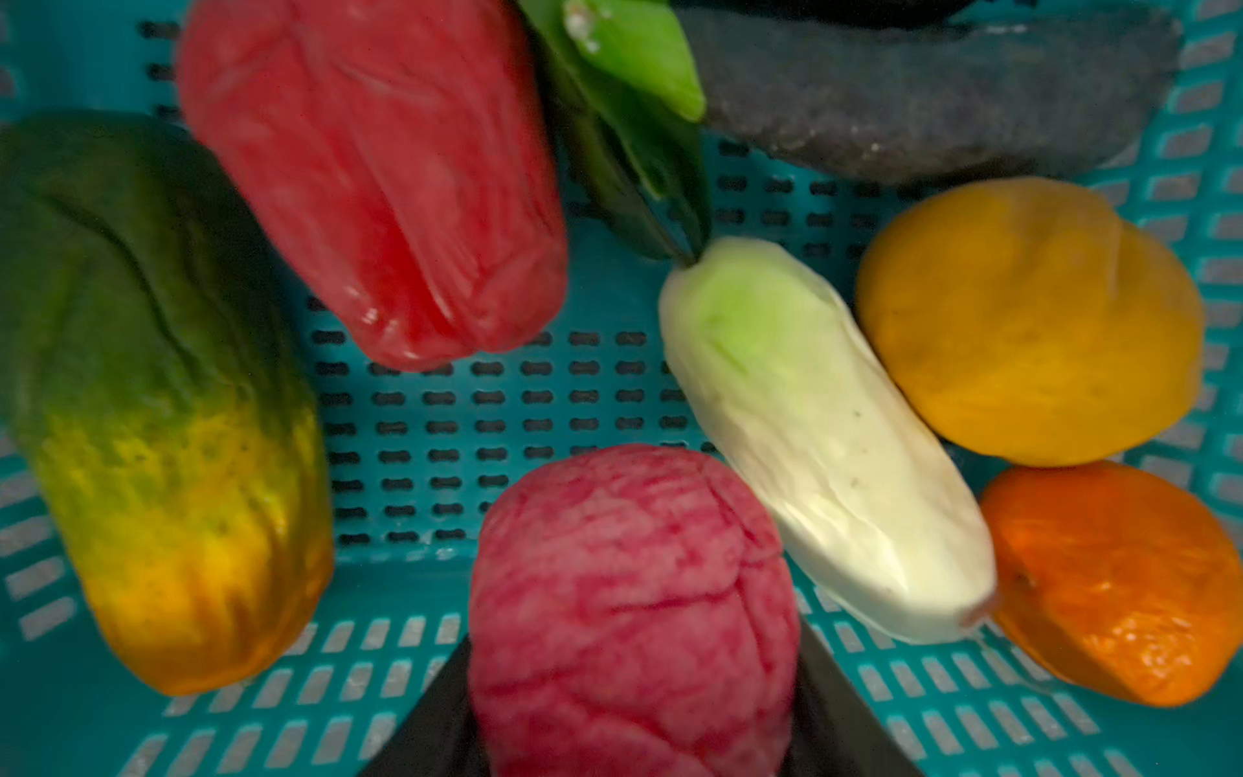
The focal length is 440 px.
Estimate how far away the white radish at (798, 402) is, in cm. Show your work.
Real size ≈ 11.2 cm
Opposite edges: (700, 258), (959, 639)
Size in pixels = √((959 − 700)² + (639 − 258)²) = 461 px
Depth = focal length × real size / size in pixels = 440 × 11.2 / 461 = 10.7 cm
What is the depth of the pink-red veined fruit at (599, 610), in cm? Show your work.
Real size ≈ 5.4 cm
Opposite edges: (469, 610), (796, 610)
Size in pixels = 796 − 469 = 327 px
Depth = focal length × real size / size in pixels = 440 × 5.4 / 327 = 7.3 cm
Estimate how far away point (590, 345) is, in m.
0.141
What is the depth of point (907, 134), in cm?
9.8
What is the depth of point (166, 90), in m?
0.112
